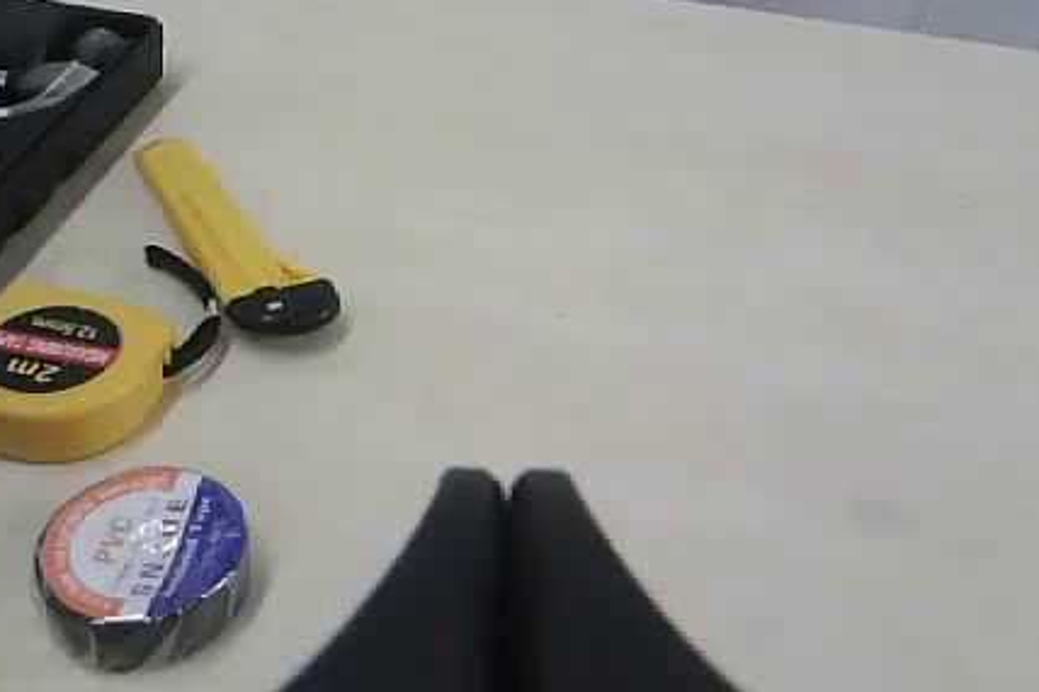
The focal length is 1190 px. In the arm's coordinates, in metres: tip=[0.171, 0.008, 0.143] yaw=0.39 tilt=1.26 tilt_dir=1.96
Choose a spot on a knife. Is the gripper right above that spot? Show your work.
Knife: pixel (212, 229)
Spot straight below the gripper: below the image
Gap right in the image: about -0.088 m
Gap up in the image: about 0.275 m
Image right, in the arm's axes = (cos(yaw), sin(yaw)) = (cos(0.39), sin(0.39)) = (0.925, 0.380)
Image up, in the arm's axes = (-sin(yaw), cos(yaw)) = (-0.380, 0.925)
Move = gap right * image right + gap up * image up = -0.088 * (0.925, 0.380) + 0.275 * (-0.380, 0.925) = (-0.186, 0.221) m
Goal = tip + move = (0.171, 0.008) + (-0.186, 0.221) = (-0.015, 0.229) m
Length of the move = sqrt((-0.186)^2 + 0.221^2) = 0.289 m
Lined up (within 0.02 m)? 0.289 >= 0.02, so no
